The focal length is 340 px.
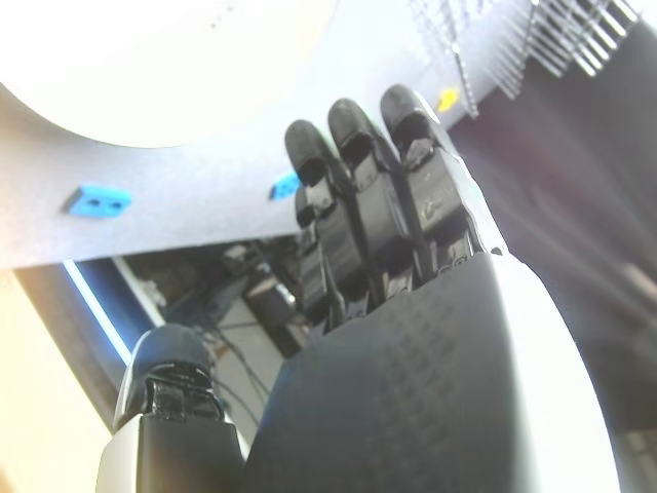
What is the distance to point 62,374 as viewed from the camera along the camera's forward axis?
44.5 centimetres

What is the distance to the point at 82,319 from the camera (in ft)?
1.645

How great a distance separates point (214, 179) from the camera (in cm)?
38.1

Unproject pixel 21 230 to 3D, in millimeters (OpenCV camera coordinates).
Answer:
(-256, -25, 256)

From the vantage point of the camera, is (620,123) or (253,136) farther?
(620,123)

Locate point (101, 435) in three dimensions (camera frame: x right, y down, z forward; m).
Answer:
(-0.328, 0.228, 0.435)

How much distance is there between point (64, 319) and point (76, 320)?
1.5 centimetres

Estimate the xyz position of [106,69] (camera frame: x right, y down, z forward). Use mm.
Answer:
(-151, -119, 205)

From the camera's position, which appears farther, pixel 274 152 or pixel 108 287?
pixel 108 287

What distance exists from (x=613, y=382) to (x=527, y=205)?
1.900ft

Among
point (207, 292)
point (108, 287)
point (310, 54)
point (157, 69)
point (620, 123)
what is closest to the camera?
point (157, 69)

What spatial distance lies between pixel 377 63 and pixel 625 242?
79.5cm

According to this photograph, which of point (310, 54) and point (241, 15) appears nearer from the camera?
point (241, 15)

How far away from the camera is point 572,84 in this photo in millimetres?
777

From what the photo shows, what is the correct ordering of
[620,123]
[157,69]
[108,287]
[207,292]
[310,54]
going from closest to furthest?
1. [157,69]
2. [310,54]
3. [108,287]
4. [620,123]
5. [207,292]

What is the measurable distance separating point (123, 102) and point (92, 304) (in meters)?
0.424

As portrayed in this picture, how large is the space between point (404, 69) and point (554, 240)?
2.245 ft

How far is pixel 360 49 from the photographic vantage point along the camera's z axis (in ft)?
1.203

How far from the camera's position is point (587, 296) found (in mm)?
923

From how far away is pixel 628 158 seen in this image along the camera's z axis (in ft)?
2.520

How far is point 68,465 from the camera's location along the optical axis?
0.407 meters

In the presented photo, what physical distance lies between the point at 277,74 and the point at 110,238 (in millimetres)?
231

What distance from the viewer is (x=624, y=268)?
84.9 cm
